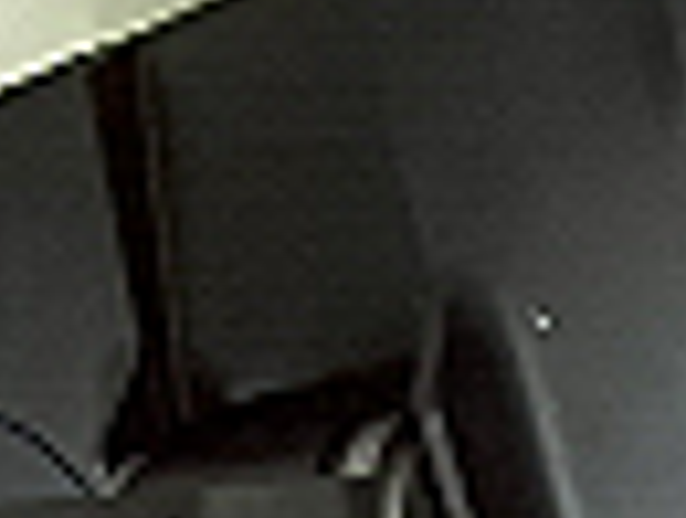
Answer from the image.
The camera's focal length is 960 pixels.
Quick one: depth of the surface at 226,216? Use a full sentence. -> The depth of the surface at 226,216 is 57.0cm.
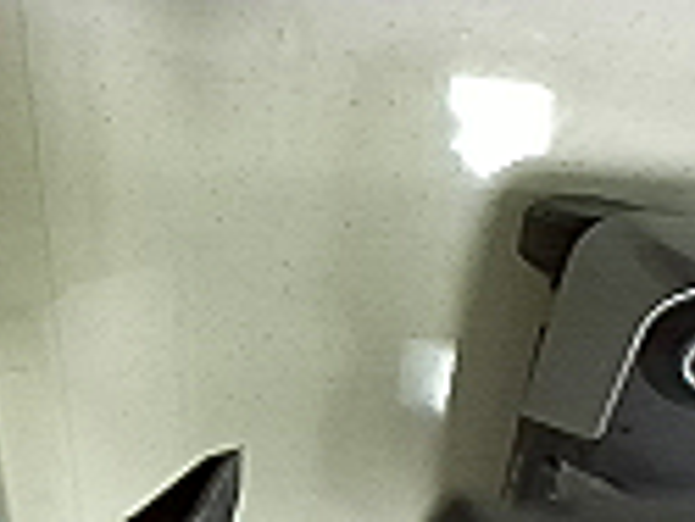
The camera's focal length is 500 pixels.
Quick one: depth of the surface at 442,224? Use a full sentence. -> The depth of the surface at 442,224 is 65.0cm.
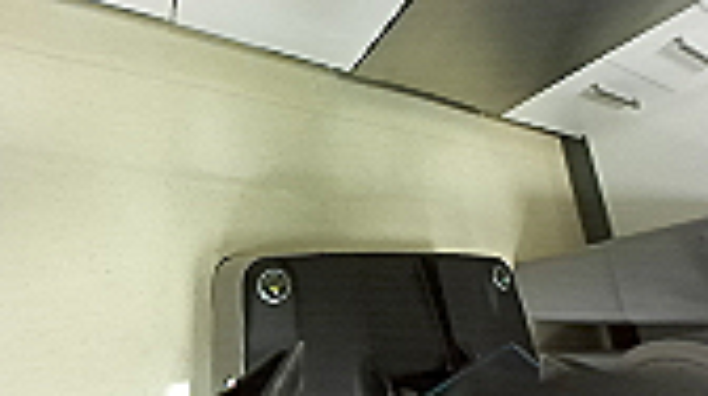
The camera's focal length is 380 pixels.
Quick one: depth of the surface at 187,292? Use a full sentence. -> The depth of the surface at 187,292 is 83.2cm.
